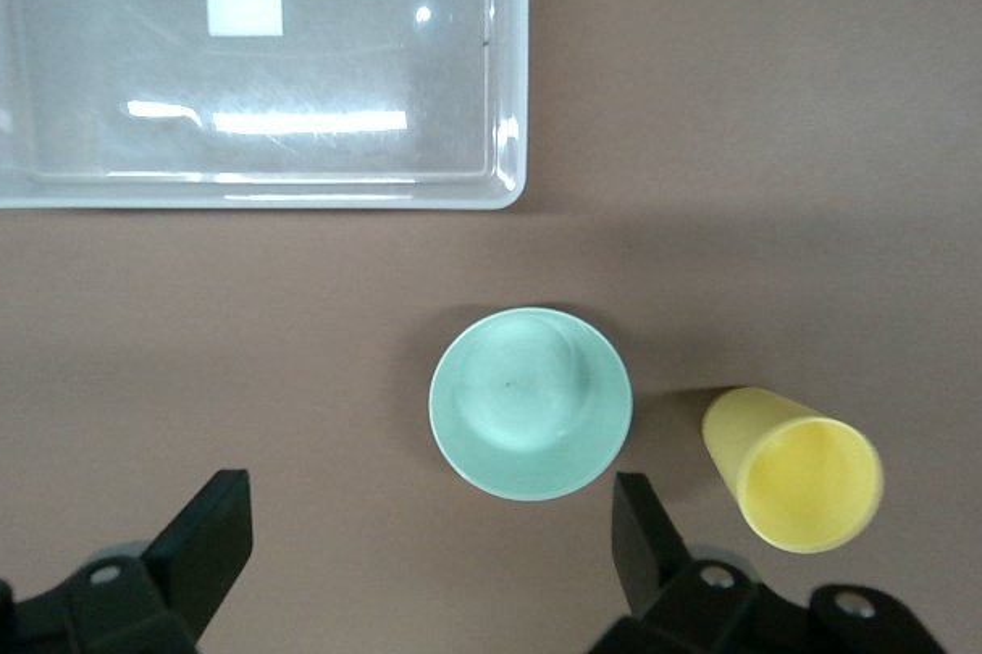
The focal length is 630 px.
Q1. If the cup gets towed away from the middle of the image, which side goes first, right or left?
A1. right

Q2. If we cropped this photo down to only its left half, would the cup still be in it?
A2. no

